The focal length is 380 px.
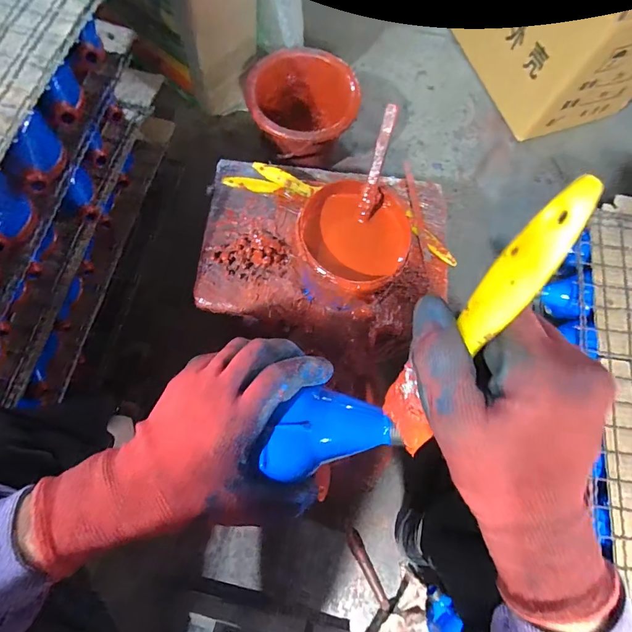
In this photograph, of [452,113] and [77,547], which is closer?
[77,547]

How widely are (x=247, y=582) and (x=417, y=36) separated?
51.88 inches

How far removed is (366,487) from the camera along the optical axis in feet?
2.221

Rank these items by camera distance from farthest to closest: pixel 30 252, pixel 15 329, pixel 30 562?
pixel 15 329 → pixel 30 252 → pixel 30 562

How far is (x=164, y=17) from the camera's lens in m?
0.685

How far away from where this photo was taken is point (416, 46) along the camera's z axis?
1008 mm

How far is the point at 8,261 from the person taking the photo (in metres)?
0.439

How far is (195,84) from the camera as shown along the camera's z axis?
0.827 m

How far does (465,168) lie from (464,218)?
137 millimetres

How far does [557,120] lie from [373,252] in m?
0.706

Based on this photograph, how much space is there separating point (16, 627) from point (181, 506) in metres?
0.121

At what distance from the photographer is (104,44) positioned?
55.0 centimetres

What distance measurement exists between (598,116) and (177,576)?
52.47 inches

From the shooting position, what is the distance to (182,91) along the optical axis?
0.866m

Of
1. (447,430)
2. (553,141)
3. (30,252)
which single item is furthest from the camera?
(553,141)

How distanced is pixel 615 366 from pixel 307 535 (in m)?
0.559

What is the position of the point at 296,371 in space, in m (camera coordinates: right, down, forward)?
(-0.012, 0.033, 0.229)

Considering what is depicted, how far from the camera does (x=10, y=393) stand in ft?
1.639

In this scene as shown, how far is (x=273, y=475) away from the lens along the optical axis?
0.238 metres

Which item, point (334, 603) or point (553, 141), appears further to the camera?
point (553, 141)

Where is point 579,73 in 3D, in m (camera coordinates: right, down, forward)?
(0.517, -0.475, 0.748)

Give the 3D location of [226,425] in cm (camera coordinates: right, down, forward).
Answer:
(-4.9, 6.0, 21.0)

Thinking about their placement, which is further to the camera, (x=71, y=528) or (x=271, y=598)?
(x=271, y=598)
